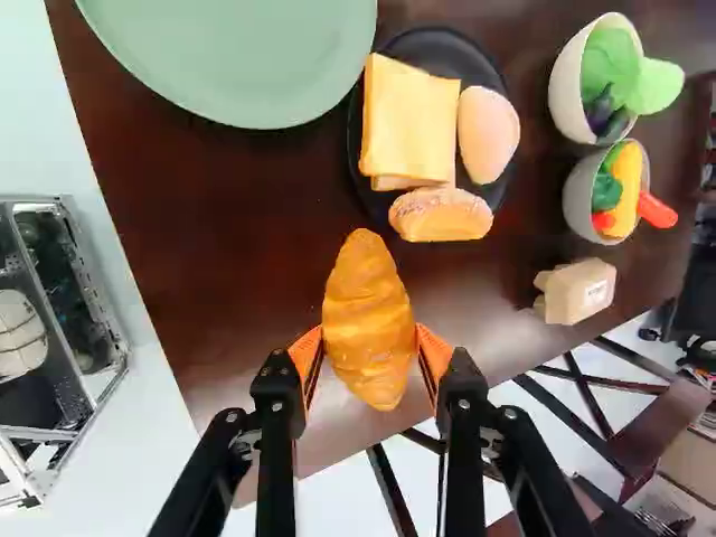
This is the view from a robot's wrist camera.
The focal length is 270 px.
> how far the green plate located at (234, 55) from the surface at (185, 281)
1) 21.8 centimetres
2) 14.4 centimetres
1) 21.8 centimetres
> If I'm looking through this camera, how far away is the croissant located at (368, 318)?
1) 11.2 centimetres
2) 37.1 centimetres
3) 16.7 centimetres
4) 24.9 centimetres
3) 16.7 centimetres
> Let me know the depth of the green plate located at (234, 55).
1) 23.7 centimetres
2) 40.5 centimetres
1) 23.7 centimetres
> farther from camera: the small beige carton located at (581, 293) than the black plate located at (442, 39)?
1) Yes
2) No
1) Yes
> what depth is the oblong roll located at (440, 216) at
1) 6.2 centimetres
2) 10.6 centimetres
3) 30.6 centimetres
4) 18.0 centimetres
3) 30.6 centimetres
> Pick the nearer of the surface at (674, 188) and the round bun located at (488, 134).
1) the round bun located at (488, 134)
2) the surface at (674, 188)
1) the round bun located at (488, 134)
